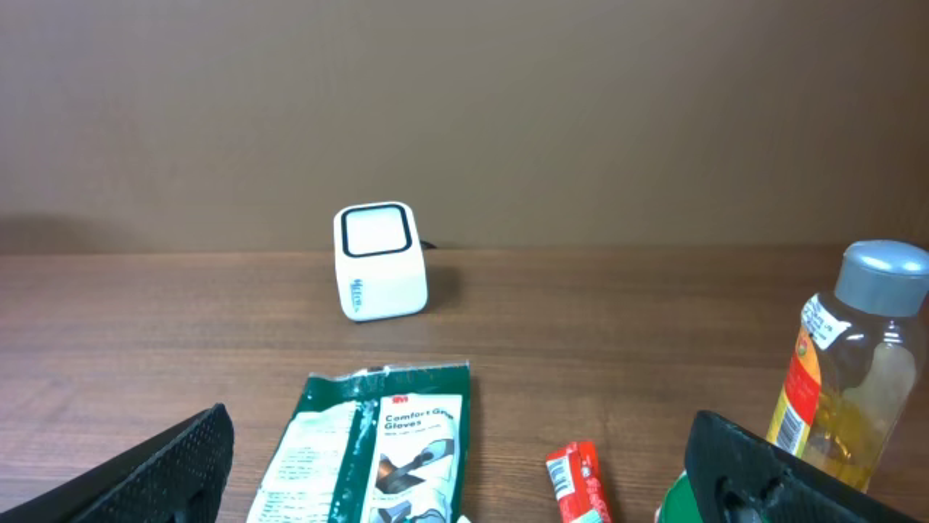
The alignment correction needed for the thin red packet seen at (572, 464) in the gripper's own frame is 6.8 cm to the right and 16.2 cm down.
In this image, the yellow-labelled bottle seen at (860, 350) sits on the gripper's right.
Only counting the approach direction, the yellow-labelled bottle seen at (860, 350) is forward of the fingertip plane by 10.8 cm.
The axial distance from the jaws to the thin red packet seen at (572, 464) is 13.8 cm.
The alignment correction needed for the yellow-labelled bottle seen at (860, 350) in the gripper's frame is 18.4 cm to the right and 5.6 cm down.
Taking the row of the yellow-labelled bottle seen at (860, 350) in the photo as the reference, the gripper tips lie below it.
